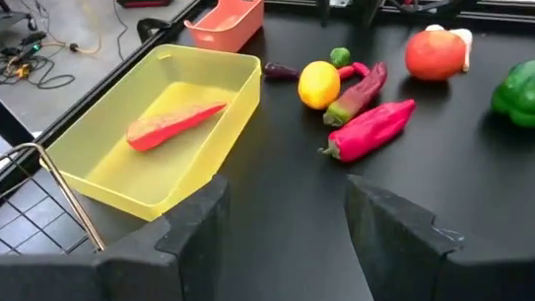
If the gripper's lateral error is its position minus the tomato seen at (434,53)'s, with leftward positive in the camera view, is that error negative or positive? Positive.
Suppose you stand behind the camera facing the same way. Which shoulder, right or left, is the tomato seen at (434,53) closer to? Right.
